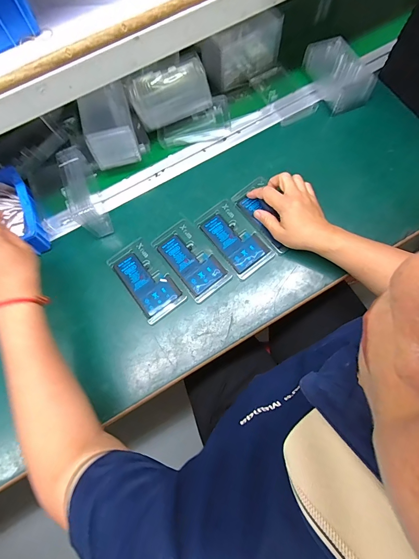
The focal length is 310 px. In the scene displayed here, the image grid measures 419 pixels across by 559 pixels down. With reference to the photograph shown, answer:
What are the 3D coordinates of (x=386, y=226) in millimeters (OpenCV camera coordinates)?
(295, -88, 517)

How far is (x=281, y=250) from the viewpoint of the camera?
1.623 ft

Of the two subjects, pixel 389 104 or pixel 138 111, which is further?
pixel 389 104

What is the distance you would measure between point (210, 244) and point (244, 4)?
30.8 centimetres

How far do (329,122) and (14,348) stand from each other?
1.989 ft

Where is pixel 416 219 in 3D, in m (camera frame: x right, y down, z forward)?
(0.342, -0.099, 0.513)

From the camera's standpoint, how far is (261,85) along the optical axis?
0.590 meters

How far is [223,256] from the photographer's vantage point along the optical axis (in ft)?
1.627

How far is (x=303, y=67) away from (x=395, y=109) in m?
0.189

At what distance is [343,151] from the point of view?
551 millimetres

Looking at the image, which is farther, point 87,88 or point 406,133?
point 406,133

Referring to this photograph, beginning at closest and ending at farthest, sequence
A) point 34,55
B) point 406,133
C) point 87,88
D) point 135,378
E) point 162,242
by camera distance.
point 34,55 → point 87,88 → point 135,378 → point 162,242 → point 406,133

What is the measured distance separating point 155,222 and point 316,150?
0.312 meters

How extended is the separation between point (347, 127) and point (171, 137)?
1.053 feet

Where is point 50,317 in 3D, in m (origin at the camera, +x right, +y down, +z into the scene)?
(-0.251, 0.060, 0.489)

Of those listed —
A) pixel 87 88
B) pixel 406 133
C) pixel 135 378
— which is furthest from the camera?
pixel 406 133

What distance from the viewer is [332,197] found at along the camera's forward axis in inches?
21.11

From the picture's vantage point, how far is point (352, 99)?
0.573 m

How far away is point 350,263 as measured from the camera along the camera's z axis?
17.82 inches

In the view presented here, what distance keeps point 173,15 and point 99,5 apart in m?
0.082

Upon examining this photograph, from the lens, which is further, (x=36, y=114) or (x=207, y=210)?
(x=207, y=210)

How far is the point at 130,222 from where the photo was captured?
1.709 ft

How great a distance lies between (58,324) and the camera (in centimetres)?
48.8
